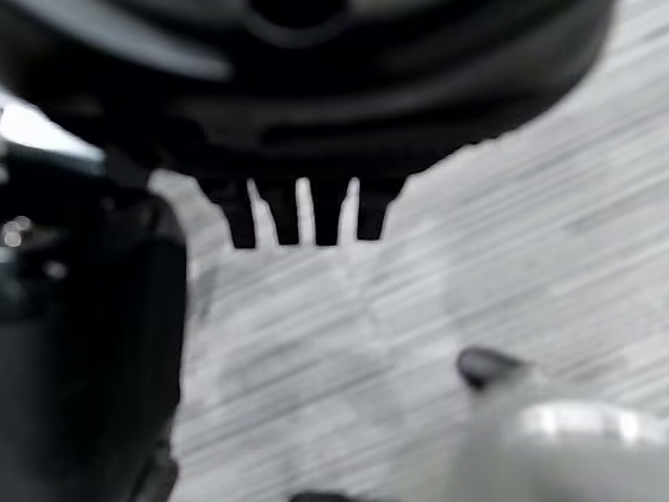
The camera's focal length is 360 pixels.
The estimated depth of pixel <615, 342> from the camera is 21.3 inches.
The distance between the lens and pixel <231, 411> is 25.2 inches.
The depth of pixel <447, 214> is 24.3 inches.
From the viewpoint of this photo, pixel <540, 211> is 23.2 inches away.
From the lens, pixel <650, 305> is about 21.3 inches away.
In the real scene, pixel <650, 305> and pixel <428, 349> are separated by 12.6 inches, point to point.
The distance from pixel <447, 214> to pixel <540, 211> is 5.5 inches.
